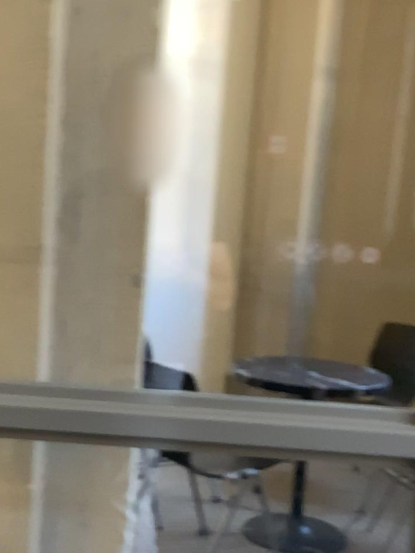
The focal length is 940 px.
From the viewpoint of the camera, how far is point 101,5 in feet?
5.91

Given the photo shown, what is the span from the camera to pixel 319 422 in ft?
4.20

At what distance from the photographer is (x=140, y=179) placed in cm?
188

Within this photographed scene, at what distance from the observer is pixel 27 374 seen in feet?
5.50

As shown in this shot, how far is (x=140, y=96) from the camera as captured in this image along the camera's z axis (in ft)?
5.93

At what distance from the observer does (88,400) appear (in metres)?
1.28

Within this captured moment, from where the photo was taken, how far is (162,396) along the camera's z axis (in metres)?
1.31

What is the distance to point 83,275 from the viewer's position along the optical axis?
6.11 feet

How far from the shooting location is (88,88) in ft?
5.95
